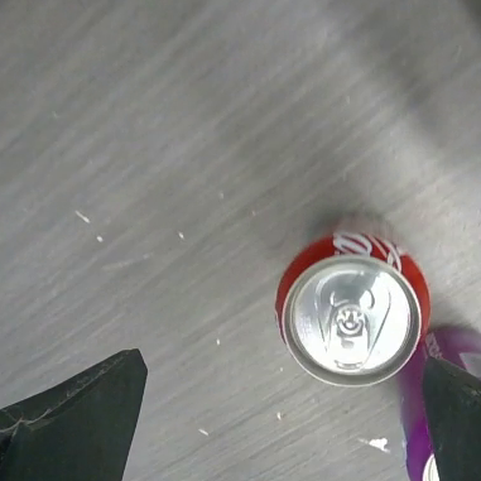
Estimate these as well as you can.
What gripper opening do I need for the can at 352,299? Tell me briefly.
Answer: roughly 0.060 meters
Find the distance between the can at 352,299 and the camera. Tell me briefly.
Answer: It's 0.188 meters away.
